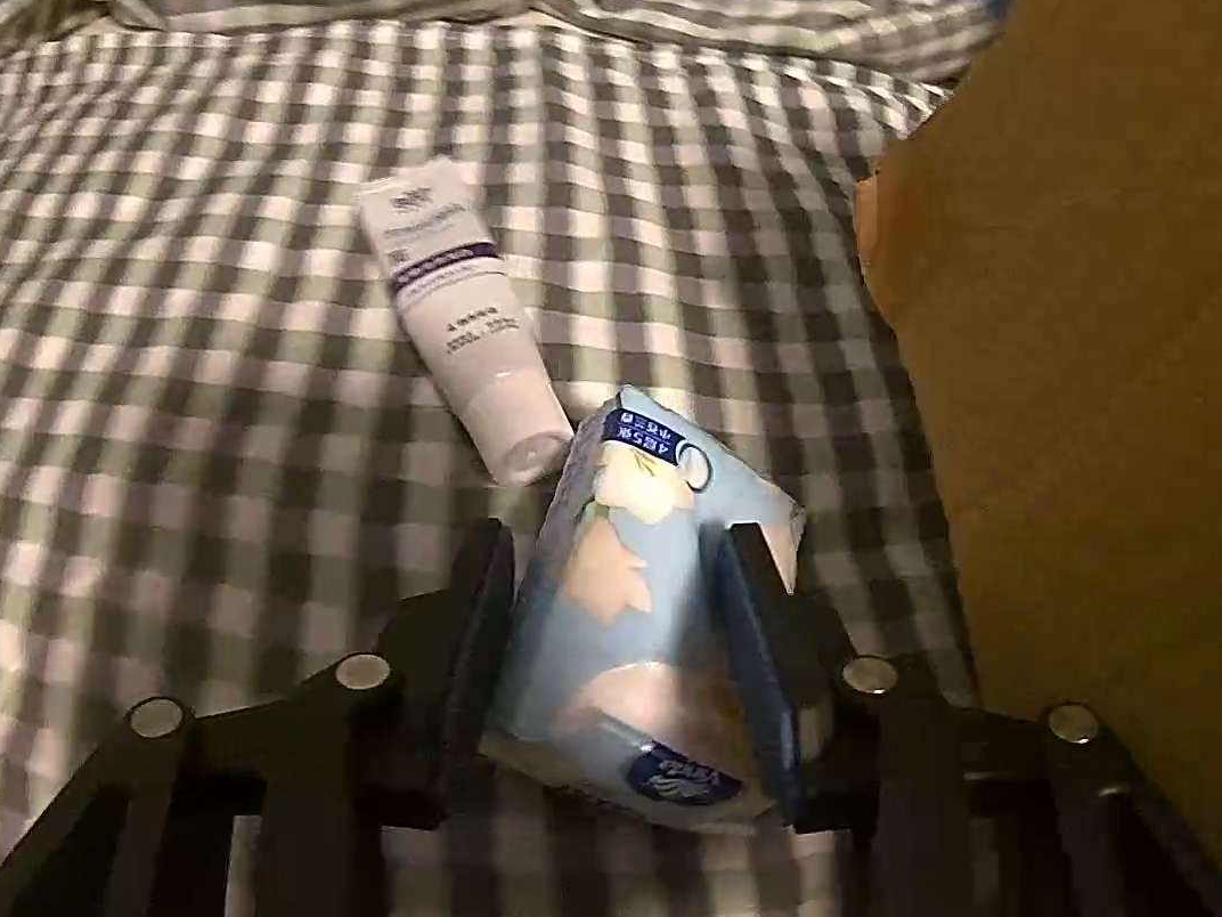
Q1. What's the length of the vector from the white tube @ [454, 295] to the cardboard box @ [1195, 269]? Roughly is fine.
A1. 152 millimeters

Q2. Would you say the white tube @ [454, 295] is wider than 10 millimeters? Write 1 for yes and 0 for no.
A2. 1

Q3. How far from the camera would you say the white tube @ [454, 295] is? Roughly is fine.
A3. 169 millimeters

